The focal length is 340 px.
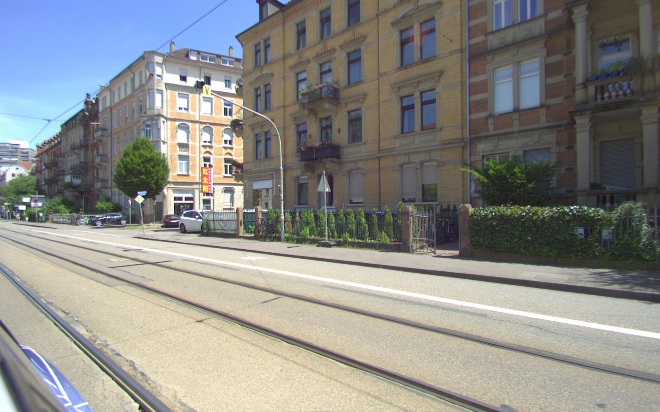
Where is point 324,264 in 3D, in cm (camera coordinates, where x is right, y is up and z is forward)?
(-1, -184, 1080)

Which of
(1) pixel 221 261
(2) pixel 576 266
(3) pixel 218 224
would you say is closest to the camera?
(2) pixel 576 266

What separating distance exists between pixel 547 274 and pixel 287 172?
732 inches

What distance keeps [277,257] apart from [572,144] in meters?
12.3

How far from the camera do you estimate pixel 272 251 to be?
46.8 feet

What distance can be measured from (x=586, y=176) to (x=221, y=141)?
1588 inches

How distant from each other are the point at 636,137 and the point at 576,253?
700 cm

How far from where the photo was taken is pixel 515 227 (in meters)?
9.46

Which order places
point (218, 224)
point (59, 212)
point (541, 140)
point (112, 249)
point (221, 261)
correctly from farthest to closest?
point (59, 212)
point (218, 224)
point (112, 249)
point (541, 140)
point (221, 261)

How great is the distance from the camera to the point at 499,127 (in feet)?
50.6

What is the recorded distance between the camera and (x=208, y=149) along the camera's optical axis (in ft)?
144

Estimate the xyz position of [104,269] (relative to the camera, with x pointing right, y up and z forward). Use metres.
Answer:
(-6.45, -1.83, 10.05)

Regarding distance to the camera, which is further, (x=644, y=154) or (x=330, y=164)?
(x=330, y=164)

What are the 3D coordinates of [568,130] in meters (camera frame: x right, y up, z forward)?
(9.62, 2.86, 13.53)

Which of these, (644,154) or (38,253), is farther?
(38,253)

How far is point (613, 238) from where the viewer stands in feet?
27.2

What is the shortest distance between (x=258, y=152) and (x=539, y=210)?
21.0 m

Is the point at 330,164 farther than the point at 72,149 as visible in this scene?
No

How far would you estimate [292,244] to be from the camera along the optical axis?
607 inches

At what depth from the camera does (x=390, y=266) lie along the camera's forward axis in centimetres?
984

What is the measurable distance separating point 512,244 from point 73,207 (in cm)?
6473

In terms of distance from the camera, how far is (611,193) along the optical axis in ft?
36.7

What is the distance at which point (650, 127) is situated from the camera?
34.9 feet
